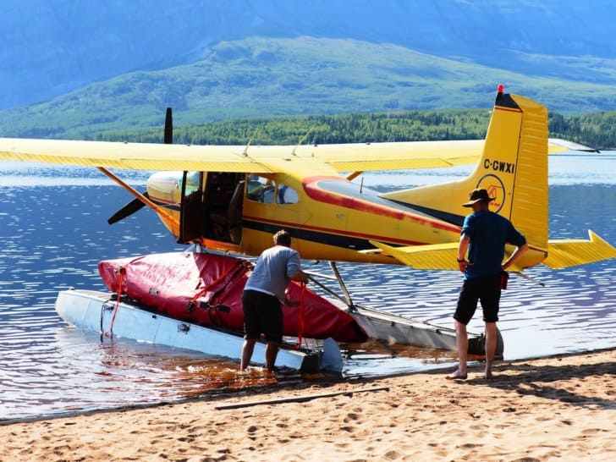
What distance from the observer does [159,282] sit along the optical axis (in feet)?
43.9

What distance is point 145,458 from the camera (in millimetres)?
6836

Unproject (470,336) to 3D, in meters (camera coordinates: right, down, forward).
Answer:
(1.87, 1.22, 12.30)

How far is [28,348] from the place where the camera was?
12961 mm

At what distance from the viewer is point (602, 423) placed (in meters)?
7.20

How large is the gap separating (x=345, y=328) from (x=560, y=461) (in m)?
6.16

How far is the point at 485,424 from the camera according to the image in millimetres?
7316

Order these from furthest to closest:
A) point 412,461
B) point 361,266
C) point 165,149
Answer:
point 361,266
point 165,149
point 412,461

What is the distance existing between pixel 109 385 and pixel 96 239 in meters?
17.0

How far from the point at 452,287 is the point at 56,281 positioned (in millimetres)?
7153

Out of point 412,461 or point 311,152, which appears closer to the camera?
point 412,461

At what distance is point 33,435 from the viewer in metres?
7.74

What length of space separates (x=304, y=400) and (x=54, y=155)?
539 centimetres

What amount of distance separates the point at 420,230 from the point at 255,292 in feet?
6.65

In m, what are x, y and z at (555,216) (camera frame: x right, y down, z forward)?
(8.32, -0.50, 35.78)

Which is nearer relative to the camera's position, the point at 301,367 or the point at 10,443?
the point at 10,443

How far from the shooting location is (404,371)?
37.4 ft

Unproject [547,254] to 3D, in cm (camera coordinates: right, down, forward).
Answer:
(236, 23, 1051)

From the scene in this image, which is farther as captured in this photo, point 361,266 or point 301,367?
point 361,266

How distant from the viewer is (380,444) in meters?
6.91

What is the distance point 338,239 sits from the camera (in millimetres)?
12008

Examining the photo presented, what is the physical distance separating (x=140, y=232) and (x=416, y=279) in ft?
39.8

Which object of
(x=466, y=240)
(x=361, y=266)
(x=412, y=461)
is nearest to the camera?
(x=412, y=461)
